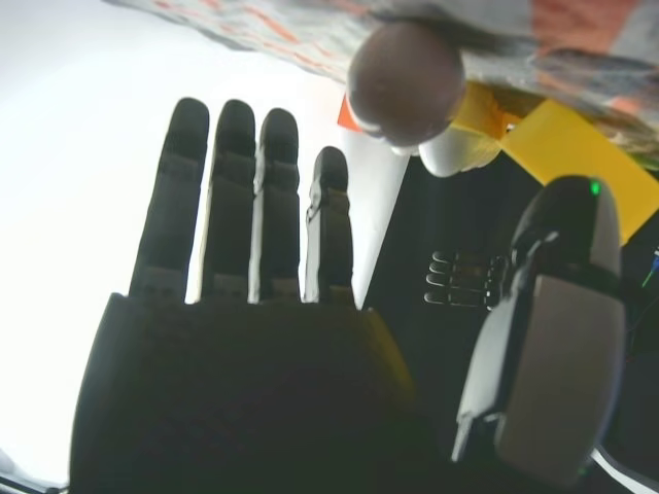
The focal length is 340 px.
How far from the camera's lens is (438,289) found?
23.45 inches

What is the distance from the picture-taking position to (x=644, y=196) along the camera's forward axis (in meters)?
0.18

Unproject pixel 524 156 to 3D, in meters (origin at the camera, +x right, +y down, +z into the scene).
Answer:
(0.109, -0.068, 0.201)

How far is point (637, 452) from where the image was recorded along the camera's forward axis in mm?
623

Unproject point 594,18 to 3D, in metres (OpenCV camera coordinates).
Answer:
(0.051, -0.051, 0.066)

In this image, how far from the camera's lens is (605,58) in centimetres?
8.8

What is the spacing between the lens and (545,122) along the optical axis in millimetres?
197

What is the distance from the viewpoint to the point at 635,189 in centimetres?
18.3

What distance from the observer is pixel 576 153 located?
0.19m

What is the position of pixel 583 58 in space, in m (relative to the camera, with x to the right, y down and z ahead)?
(0.069, -0.060, 0.094)

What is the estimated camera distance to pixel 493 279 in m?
0.59

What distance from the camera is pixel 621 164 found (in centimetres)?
18.7
